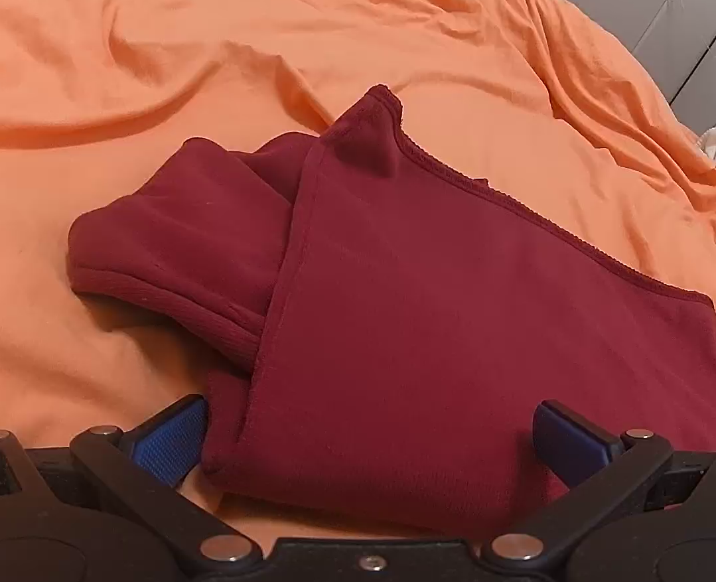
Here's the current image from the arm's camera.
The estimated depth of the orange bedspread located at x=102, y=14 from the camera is 0.333 metres.
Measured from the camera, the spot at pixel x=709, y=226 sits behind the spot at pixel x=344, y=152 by 0.390 metres.
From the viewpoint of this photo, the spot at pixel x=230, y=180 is 0.230 metres away.
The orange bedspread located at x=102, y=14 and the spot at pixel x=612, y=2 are 1.715 metres apart.
